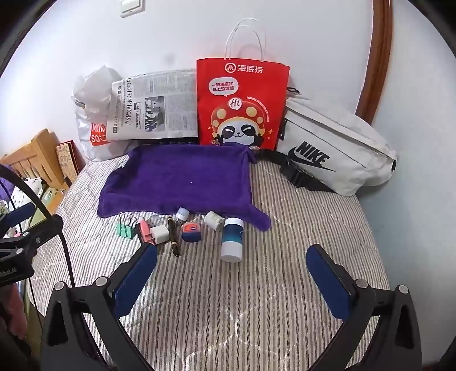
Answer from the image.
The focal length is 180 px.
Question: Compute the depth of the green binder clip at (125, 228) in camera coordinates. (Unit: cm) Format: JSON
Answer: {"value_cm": 30.7}

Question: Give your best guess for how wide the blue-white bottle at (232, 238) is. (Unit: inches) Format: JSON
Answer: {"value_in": 1.5}

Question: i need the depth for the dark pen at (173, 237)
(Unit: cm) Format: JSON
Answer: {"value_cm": 30.4}

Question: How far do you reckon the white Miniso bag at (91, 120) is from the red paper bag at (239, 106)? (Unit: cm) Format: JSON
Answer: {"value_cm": 41.4}

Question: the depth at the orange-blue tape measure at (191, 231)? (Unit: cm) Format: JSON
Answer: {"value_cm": 31.1}

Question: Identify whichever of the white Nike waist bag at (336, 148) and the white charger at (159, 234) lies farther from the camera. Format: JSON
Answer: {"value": "white Nike waist bag"}

